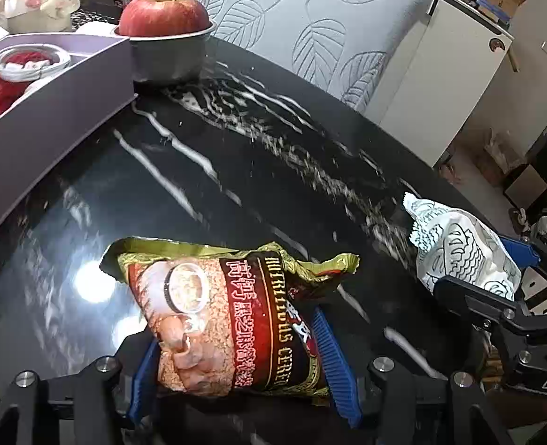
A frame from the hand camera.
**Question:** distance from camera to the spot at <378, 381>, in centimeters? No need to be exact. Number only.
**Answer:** 7

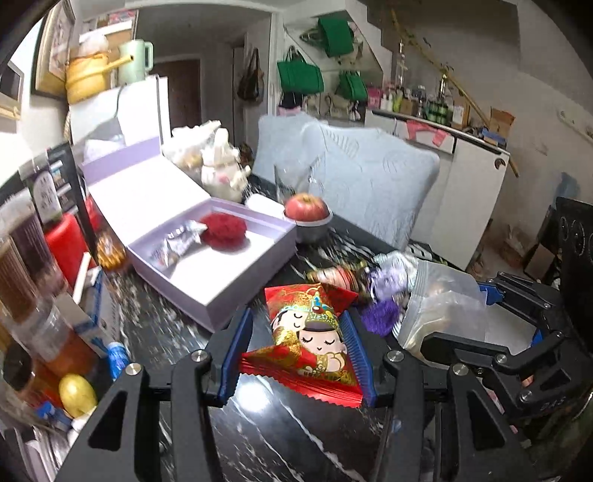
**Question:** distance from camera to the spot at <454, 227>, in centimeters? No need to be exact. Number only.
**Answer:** 138

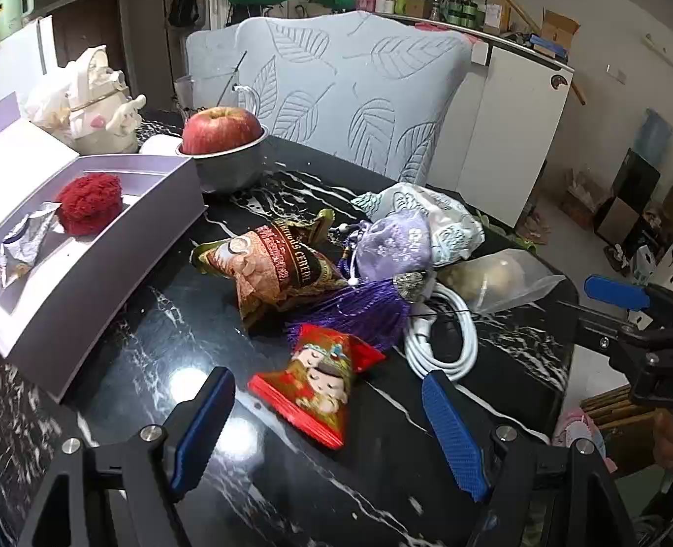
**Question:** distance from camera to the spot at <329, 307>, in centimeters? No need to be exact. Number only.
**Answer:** 18

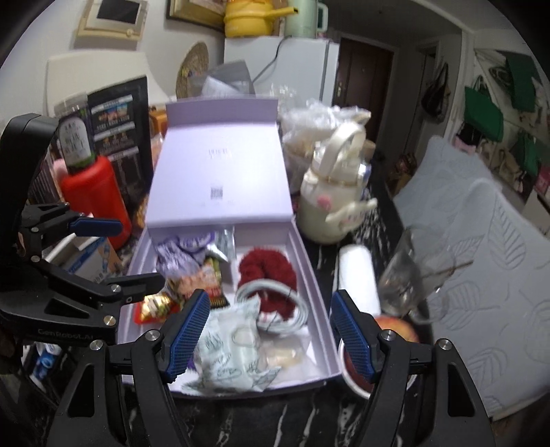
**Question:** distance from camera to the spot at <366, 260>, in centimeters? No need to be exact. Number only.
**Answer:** 29

